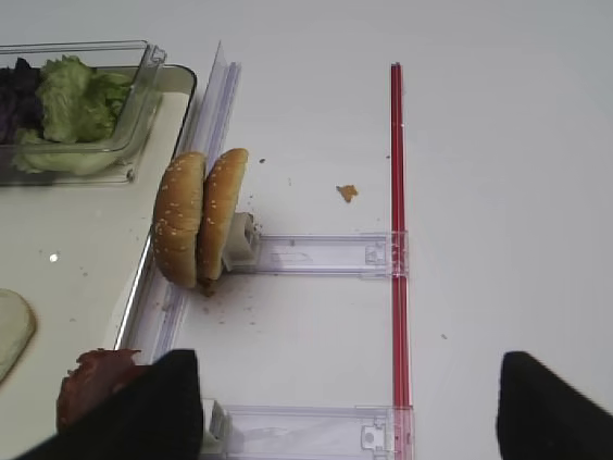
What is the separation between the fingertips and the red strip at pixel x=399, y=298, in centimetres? 26.7 cm
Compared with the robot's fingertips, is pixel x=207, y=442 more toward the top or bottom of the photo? bottom
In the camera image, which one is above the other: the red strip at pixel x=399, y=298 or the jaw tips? the red strip at pixel x=399, y=298
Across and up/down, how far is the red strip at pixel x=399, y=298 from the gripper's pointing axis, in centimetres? 3.7 cm right and 10.4 cm down
